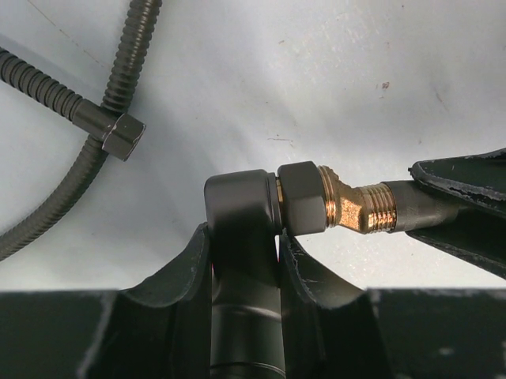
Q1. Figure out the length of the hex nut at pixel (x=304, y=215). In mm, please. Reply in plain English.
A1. 27 mm end to end.

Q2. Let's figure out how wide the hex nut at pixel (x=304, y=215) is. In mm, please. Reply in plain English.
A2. I'd estimate 15 mm.

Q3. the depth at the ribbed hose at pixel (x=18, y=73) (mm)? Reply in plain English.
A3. It's 142 mm away.

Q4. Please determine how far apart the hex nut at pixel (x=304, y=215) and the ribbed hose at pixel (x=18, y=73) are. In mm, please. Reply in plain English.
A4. My estimate is 146 mm.

